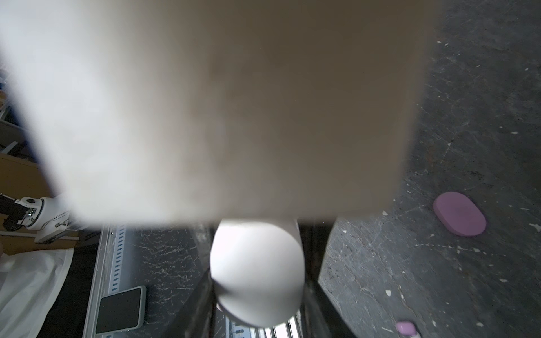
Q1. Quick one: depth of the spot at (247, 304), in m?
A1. 0.079 m.

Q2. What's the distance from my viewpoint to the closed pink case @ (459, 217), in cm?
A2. 26.7 cm.

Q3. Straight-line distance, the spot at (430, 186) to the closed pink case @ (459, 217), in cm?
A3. 5.9 cm.

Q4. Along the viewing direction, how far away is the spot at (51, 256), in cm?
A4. 66.2 cm.

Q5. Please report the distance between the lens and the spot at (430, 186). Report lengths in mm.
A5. 312 mm.

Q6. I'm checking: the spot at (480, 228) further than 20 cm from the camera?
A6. Yes.

